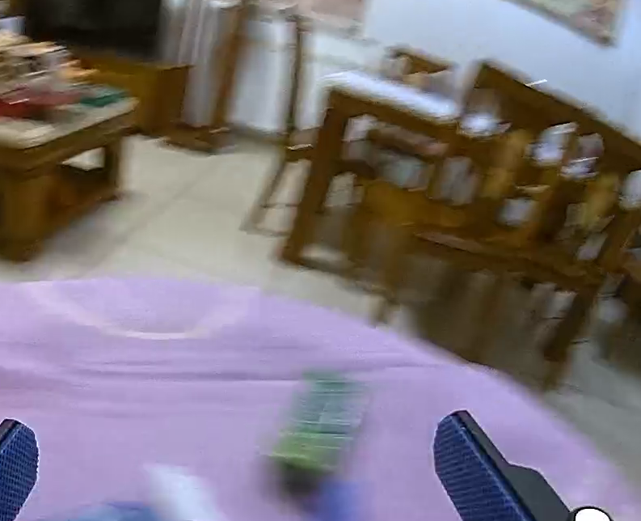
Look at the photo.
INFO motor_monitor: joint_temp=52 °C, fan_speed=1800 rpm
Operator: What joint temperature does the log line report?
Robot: 52 °C
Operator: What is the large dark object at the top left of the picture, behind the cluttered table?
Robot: A dark screen, probably a television
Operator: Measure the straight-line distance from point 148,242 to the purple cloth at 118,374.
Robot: 1.78 m
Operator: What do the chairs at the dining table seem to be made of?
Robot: They seem to be made of brown wood.
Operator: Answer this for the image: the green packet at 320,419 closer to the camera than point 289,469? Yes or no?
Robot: no
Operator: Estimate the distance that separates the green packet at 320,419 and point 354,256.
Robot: My estimate is 1.90 m.
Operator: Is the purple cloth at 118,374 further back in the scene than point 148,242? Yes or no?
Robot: no
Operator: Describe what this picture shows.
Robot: A tilted, blurry view of a room shows a round surface covered in purple cloth with a few blurred items on it, two dark blue gripper fingers at the bottom, and wooden furniture on a pale tiled floor behind.
